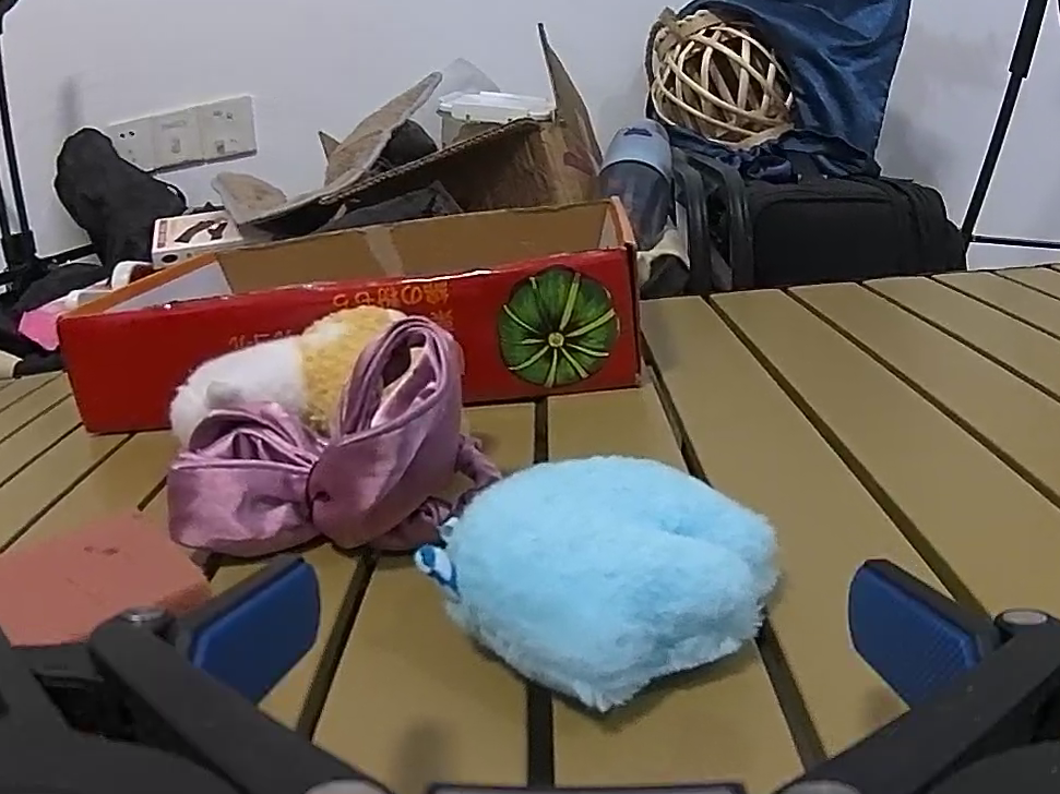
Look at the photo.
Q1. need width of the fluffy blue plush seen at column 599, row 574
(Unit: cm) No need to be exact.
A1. 8 cm

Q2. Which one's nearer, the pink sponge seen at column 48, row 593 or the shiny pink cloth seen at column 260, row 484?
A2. the pink sponge

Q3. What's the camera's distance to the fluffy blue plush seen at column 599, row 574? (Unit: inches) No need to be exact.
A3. 7 in

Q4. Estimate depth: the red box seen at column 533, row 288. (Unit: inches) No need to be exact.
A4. 15 in

